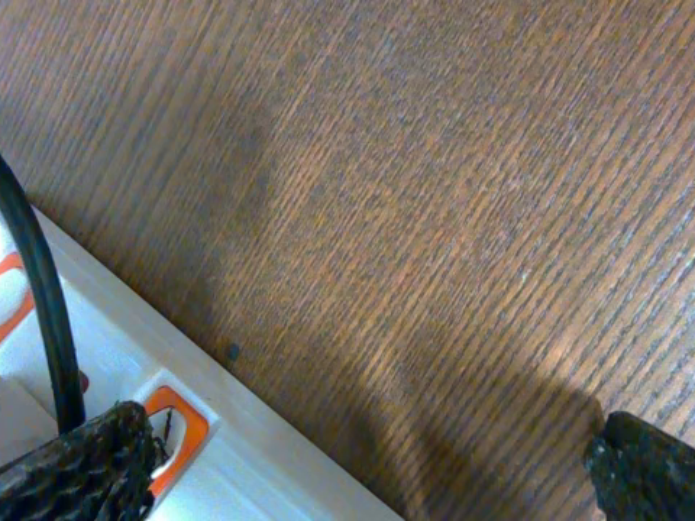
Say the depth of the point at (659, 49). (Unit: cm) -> Approx. 9.5 cm
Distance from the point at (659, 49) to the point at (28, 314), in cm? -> Approx. 15.4 cm
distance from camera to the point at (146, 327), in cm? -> Approx. 12.1 cm
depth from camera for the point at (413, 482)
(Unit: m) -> Approx. 0.110 m
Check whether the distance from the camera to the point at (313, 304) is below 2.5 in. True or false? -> False
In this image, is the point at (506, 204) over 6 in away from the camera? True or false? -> False
